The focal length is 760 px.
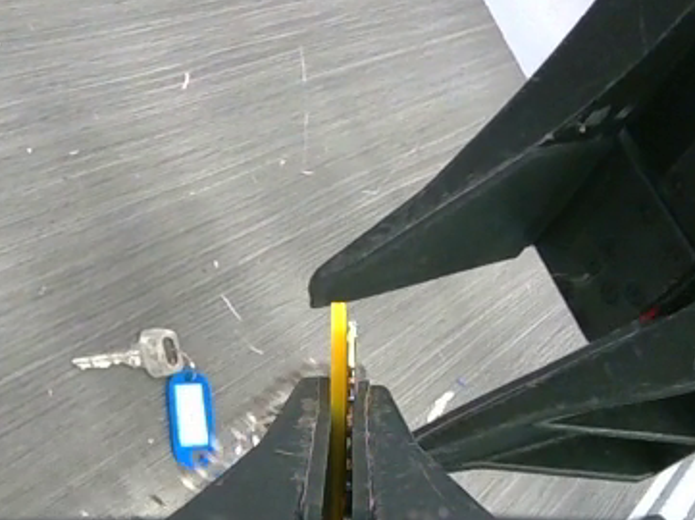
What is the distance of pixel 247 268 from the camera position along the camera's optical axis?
1.383 feet

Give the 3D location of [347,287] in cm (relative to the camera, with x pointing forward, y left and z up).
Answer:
(20.4, 0.0, -0.8)

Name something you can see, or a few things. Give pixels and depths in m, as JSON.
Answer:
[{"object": "blue key", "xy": [176, 395], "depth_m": 0.364}]

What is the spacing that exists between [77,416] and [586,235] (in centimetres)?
23.9

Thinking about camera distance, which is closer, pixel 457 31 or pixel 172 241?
pixel 172 241

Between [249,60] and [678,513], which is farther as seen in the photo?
[678,513]

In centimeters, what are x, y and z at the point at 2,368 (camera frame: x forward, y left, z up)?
(32.6, 15.1, -4.8)

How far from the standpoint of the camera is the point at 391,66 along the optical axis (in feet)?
1.841

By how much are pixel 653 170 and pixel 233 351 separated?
25.7 cm

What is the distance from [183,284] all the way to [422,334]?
0.163 metres

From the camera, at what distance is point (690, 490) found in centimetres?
59.3

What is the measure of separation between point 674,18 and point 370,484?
0.128 m

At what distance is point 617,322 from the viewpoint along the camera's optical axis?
20.9cm

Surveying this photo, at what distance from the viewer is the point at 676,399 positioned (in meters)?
0.185

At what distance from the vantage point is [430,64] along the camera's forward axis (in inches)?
23.17

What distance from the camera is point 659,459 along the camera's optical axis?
197 millimetres

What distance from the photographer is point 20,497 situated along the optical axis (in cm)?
31.1

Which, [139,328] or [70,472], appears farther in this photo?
[139,328]
